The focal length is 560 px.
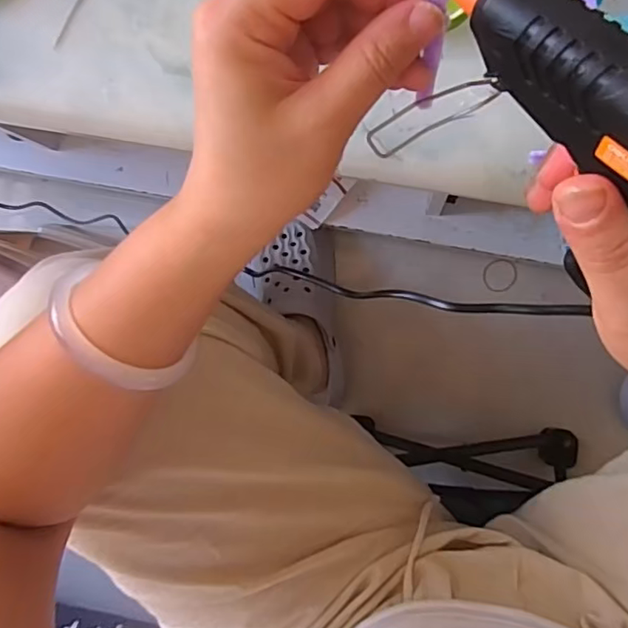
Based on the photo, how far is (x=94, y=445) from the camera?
288 millimetres

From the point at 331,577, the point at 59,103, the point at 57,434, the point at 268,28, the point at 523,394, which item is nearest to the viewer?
the point at 268,28

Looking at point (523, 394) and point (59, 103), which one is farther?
point (523, 394)

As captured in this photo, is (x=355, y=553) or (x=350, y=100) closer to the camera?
(x=350, y=100)

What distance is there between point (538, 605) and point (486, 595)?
0.116ft

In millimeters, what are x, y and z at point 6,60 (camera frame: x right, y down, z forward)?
(-197, -164, 349)

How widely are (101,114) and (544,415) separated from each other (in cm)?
61.8

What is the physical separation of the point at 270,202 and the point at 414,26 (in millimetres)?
78

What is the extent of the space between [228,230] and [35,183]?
70.7cm

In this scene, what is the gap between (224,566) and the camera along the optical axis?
381 millimetres

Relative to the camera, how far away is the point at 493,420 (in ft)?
2.420

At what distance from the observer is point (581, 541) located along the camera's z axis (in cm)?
44.3

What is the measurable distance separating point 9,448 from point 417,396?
0.574m

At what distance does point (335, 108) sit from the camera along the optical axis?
0.183 meters

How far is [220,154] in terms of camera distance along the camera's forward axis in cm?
19.0

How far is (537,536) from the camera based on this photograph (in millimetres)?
470

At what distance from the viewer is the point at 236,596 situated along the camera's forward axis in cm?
38.9

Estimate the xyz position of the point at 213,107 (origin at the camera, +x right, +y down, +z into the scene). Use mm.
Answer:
(-34, -71, 183)

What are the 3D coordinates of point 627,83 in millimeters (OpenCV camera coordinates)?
(80, -60, 134)

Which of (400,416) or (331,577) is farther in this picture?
(400,416)

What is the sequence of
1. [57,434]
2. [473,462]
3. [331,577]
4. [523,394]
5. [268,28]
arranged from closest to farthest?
1. [268,28]
2. [57,434]
3. [331,577]
4. [473,462]
5. [523,394]

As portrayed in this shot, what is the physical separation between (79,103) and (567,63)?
302 mm

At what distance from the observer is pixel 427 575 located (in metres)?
0.421
